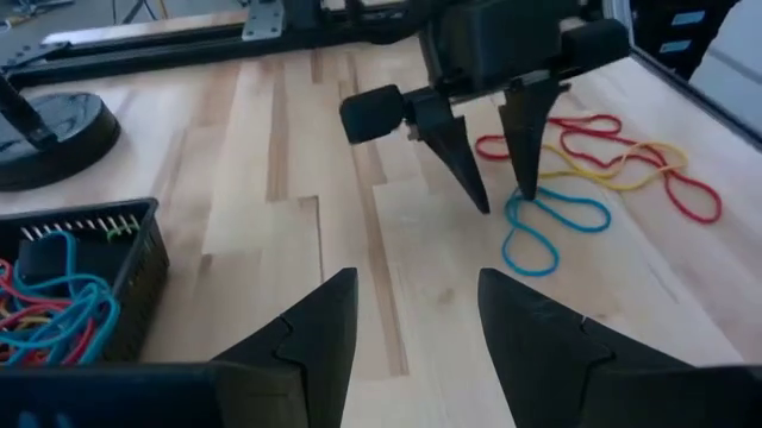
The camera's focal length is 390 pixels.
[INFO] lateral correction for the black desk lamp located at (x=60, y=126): Left by 31.4 cm.
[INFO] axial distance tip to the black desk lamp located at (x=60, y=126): 26.6 cm.
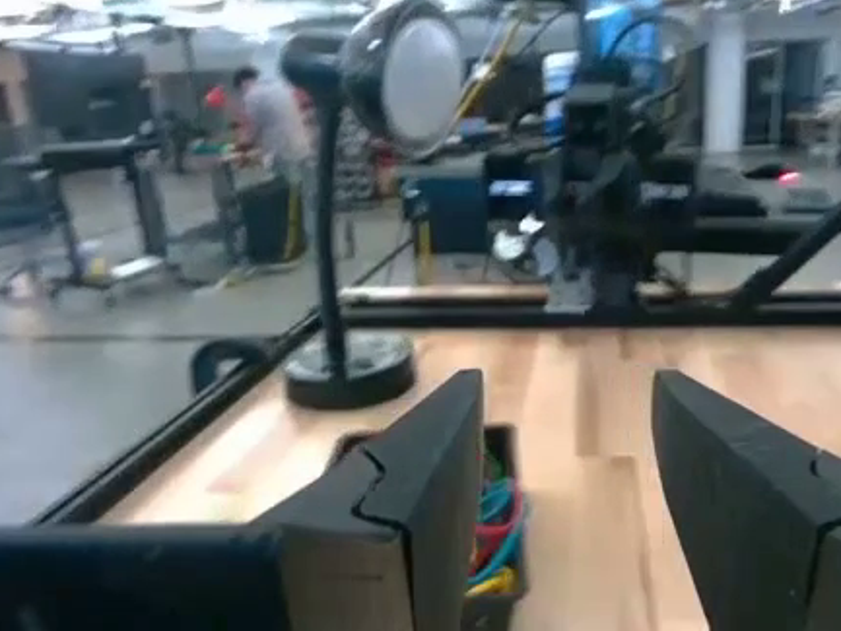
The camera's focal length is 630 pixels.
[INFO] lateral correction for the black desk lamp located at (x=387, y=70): Left by 10.7 cm.
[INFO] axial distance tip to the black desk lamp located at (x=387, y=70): 41.0 cm.
